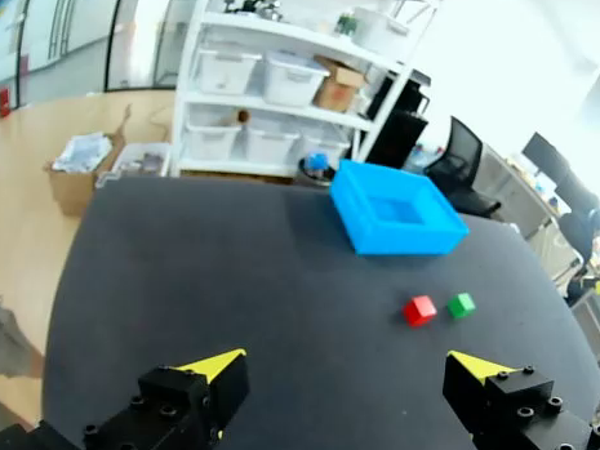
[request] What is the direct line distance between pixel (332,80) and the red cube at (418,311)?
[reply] ~130.4 centimetres.
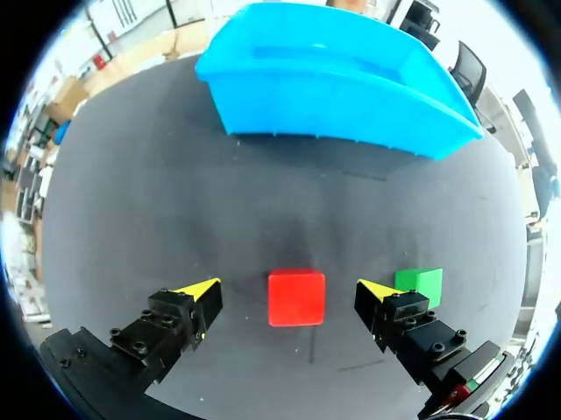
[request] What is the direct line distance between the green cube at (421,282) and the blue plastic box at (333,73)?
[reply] ~14.0 centimetres.
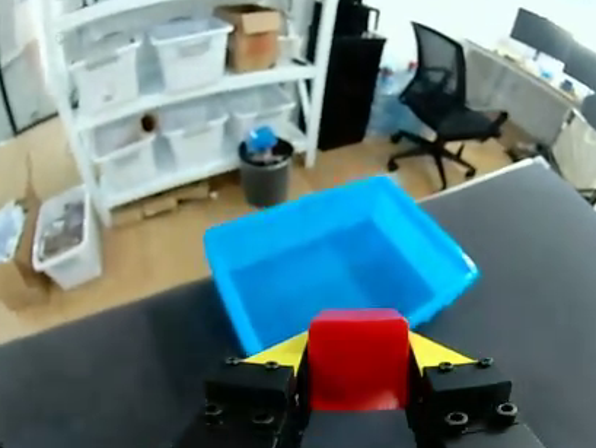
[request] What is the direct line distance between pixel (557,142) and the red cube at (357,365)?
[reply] ~191.4 centimetres.
